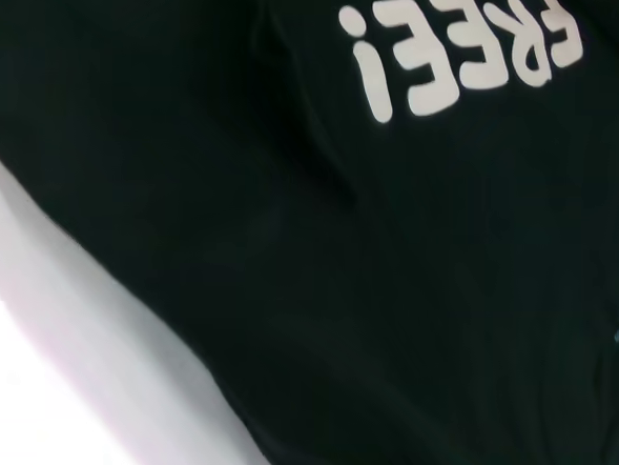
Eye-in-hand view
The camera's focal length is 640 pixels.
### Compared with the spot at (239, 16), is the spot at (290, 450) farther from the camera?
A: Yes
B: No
B

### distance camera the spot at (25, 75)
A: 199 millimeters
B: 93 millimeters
A

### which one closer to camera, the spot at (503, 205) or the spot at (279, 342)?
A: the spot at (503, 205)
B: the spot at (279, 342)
B

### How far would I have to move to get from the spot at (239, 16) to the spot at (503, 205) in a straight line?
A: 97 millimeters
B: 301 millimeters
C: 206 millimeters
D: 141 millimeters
D

